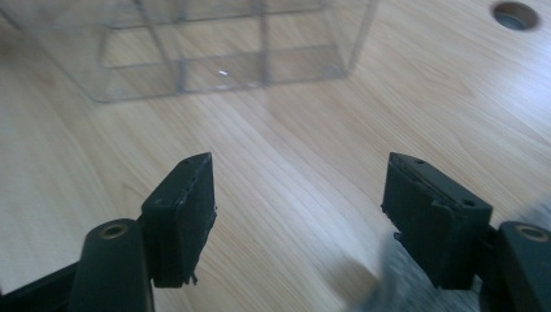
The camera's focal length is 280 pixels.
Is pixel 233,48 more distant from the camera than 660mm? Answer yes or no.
No
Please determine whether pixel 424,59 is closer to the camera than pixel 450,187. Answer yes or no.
No
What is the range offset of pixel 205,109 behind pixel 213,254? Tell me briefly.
Relative to pixel 213,254, pixel 205,109 is further back by 55mm.
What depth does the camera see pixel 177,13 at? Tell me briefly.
Relative to the camera, pixel 177,13 sits at a depth of 311mm.
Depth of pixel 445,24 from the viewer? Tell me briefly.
The range from the camera to pixel 445,24 is 302mm.
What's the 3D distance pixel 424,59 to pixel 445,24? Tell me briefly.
Measured point to point, pixel 424,59 and pixel 445,24 are 62mm apart.
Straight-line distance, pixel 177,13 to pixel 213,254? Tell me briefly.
The Euclidean distance from pixel 177,13 to pixel 213,254 measures 262mm.
